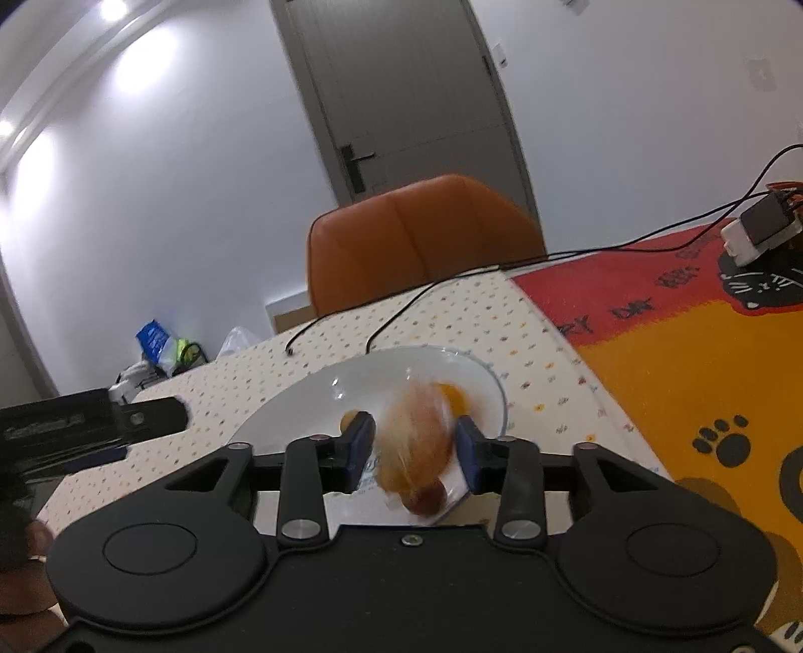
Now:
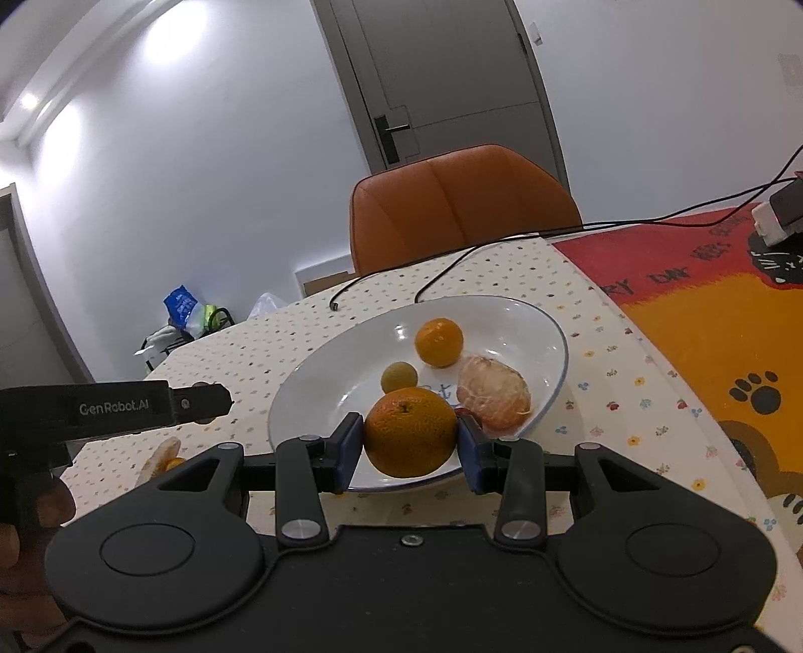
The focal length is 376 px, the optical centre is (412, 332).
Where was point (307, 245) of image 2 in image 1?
[275, 278]
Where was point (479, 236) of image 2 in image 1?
[440, 271]
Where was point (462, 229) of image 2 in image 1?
[424, 264]
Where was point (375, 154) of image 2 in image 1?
[340, 184]
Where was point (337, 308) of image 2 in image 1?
[292, 353]
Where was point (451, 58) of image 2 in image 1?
[417, 84]
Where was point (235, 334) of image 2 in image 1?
[196, 379]
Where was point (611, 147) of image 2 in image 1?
[577, 169]
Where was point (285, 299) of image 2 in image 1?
[256, 334]
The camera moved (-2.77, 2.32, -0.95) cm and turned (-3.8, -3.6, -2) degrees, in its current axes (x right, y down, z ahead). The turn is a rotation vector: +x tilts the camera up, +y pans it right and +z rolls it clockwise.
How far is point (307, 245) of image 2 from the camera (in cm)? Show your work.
Same point in image 1: (275, 278)
Lens distortion: small
Without the rotation = (275, 278) rotated by (3.8, 3.6, 2) degrees = (302, 249)
Disparity in x = 302 - 307 = -5 px, too small to triangulate
Estimated depth ≈ 173.9 cm
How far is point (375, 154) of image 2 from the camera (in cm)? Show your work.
Same point in image 1: (340, 184)
Lens distortion: too large to triangulate
Estimated depth ≈ 154.4 cm
